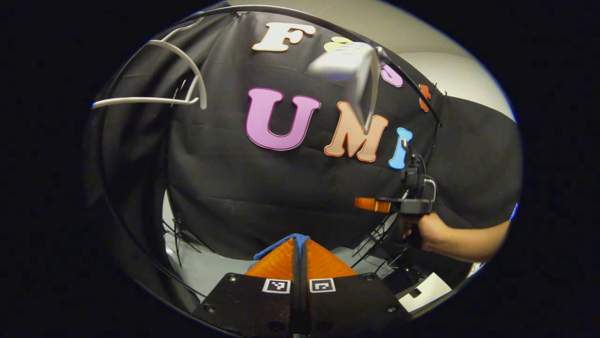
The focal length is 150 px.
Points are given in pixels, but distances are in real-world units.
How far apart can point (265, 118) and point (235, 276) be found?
593 millimetres

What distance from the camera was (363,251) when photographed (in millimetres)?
1117

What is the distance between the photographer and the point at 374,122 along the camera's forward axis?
25.08 inches

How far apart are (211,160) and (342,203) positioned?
0.699m

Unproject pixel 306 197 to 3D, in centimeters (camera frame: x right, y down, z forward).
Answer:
(2.8, 14.0, 72.3)

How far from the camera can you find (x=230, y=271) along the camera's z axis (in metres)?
0.753

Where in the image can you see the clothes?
(301, 241)

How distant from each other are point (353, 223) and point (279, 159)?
0.660 meters

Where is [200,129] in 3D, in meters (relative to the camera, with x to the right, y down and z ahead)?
(-0.415, -0.199, 0.496)

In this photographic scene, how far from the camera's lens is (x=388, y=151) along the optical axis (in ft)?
2.430

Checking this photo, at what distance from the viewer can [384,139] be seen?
0.706 m

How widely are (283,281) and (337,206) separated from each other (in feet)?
2.498

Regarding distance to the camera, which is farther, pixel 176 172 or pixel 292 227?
pixel 292 227

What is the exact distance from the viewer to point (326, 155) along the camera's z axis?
2.243 ft

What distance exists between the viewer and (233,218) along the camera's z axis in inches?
26.65

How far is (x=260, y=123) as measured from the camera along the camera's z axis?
0.556 metres

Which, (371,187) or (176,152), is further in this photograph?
(371,187)

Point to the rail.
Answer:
[403,73]
